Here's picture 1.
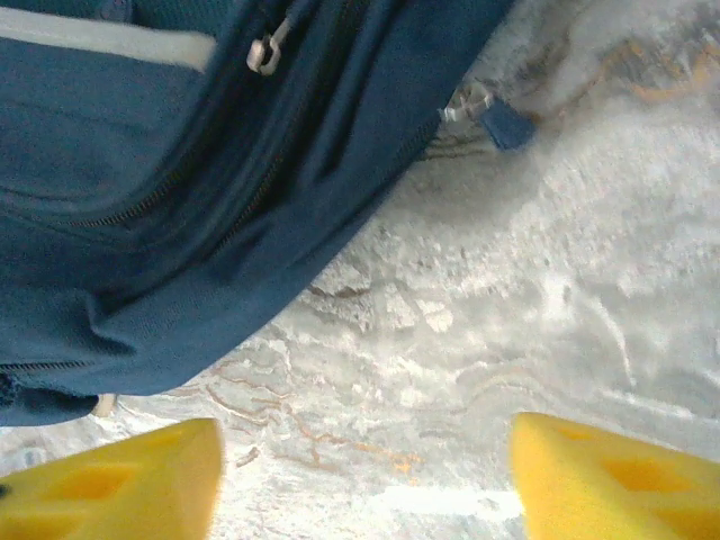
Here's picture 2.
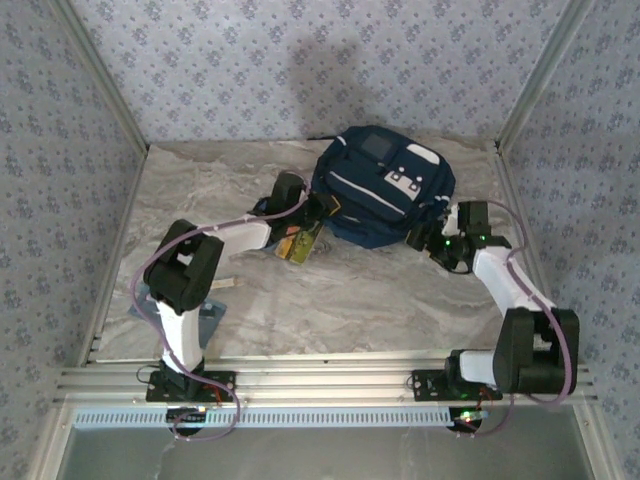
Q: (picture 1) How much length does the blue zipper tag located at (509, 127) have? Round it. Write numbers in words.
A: Two centimetres.
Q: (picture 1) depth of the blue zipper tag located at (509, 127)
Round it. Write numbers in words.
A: Fifteen centimetres.
